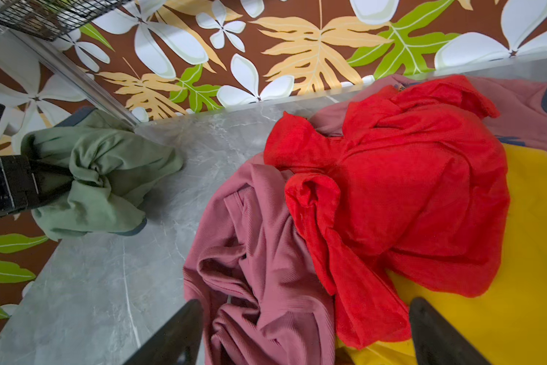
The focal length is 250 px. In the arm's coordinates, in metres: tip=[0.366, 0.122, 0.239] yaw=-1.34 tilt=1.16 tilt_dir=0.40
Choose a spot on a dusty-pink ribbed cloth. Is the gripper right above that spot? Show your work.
Dusty-pink ribbed cloth: pixel (257, 257)
Spot straight below the gripper: (365, 346)
Offset right in the image: about -0.107 m
Offset up in the image: about 0.081 m
Image right, in the arm's axes = (cos(yaw), sin(yaw)) = (cos(-1.34), sin(-1.34)) = (0.229, -0.973)
Image up, in the arm's axes = (-sin(yaw), cos(yaw)) = (0.973, 0.229)
Move = offset right * image right + offset up * image up = -0.107 * (0.229, -0.973) + 0.081 * (0.973, 0.229) = (0.054, 0.123) m
New position = tip + move = (0.366, 0.122) + (0.054, 0.123) = (0.420, 0.245) m
Length of the move = sqrt(0.054^2 + 0.123^2) = 0.134 m
Lined up (within 0.02 m)? 0.134 >= 0.02, so no
